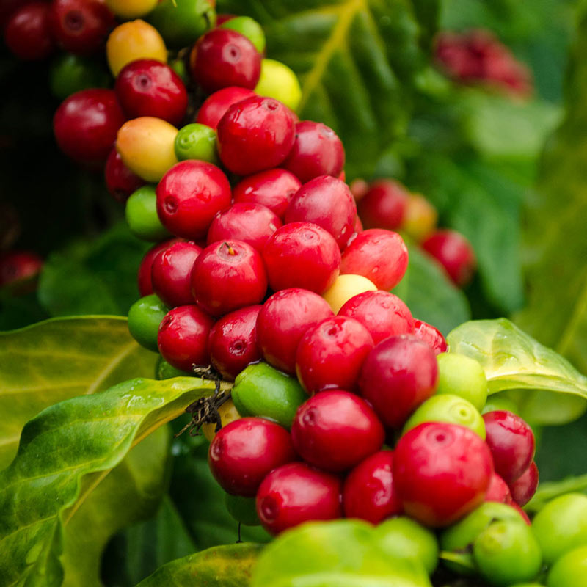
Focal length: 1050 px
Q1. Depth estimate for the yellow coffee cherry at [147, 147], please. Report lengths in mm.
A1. approximately 198mm

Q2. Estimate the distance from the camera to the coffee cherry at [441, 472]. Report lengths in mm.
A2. approximately 148mm

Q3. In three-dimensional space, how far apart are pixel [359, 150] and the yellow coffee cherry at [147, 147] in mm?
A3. approximately 86mm

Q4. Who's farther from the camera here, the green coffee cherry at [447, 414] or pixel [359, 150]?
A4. pixel [359, 150]

